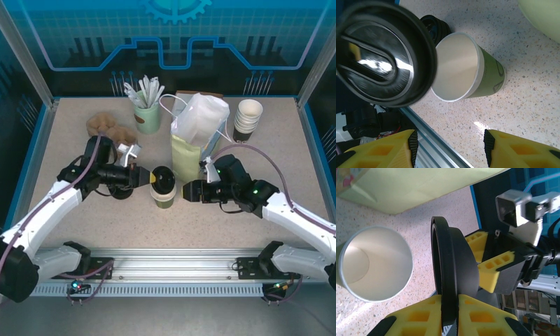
How far is the black lid @ [451, 269] to point [343, 185] in inches? Round it. Answer in a sentence. -> Going straight from the black lid @ [451, 269] to point [343, 185] covers 9 inches.
Work out how far point [423, 194] is from point [451, 274]. [inches] Round it. Answer in a sentence. -> From point [423, 194] to point [451, 274] it is 7 inches.
Point [354, 214] — depth in inches? Round it. Answer in a sentence. -> From where the picture was taken, point [354, 214] is about 9 inches away.
From where the camera stands, is point [405, 242] or the black lid @ [451, 269] closer? Answer in a sentence. -> In the depth comparison of point [405, 242] and the black lid @ [451, 269], the closer one is the black lid @ [451, 269].
depth from camera for point [343, 185]
[inches] Round it. Answer in a sentence. -> Point [343, 185] is at a depth of 8 inches.
